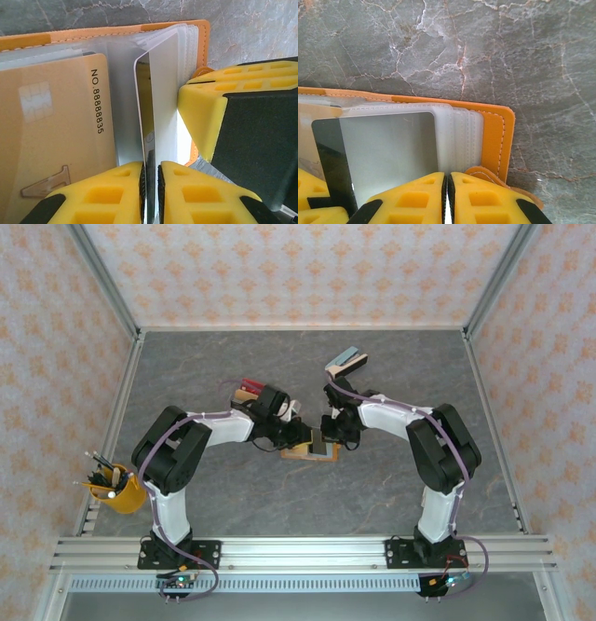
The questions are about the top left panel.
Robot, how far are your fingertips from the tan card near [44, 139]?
46 millimeters
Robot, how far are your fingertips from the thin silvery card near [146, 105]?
30 millimeters
